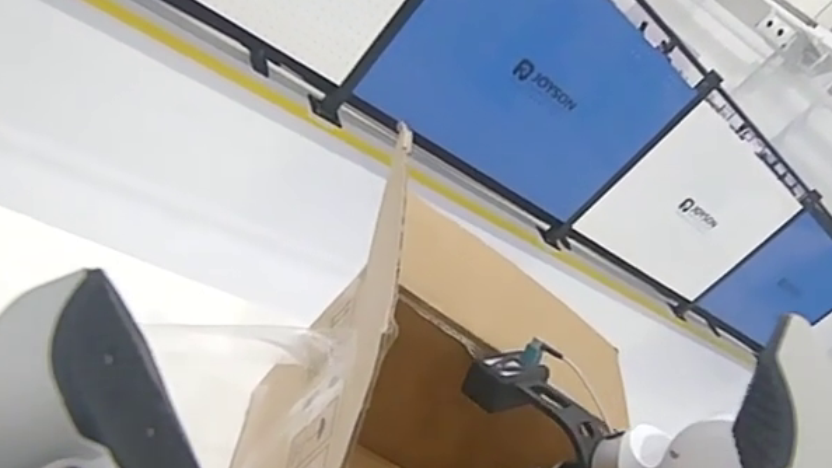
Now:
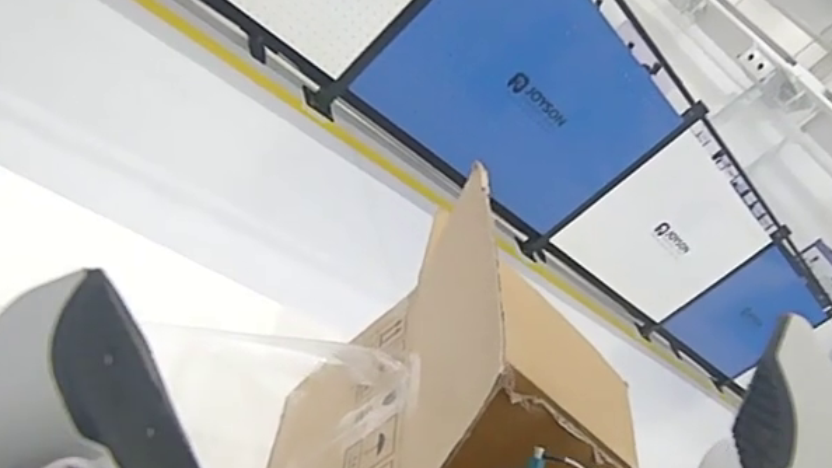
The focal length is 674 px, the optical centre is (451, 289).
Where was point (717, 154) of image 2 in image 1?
[740, 127]
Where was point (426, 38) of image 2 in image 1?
[426, 35]
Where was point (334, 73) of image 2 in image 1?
[337, 79]
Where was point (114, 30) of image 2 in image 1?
[114, 57]
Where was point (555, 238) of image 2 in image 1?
[577, 224]
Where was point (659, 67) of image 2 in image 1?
[672, 45]
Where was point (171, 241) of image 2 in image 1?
[182, 259]
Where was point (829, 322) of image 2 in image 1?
out of view
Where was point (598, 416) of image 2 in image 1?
[594, 394]
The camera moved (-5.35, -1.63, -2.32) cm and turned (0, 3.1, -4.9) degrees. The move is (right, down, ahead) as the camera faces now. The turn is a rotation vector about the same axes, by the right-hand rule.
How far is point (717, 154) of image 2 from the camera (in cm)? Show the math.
Same point in image 1: (740, 127)
Lens distortion: small
Corrected for the turn = (740, 127) rotated by (0, -3.1, 4.9) degrees = (710, 154)
Parallax in x = 710 - 717 = -7 px, too small to triangulate
Estimated depth ~ 346.6 cm
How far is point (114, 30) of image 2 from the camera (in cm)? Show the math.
Same point in image 1: (114, 57)
Lens distortion: too large to triangulate
Estimated depth ~ 188.2 cm
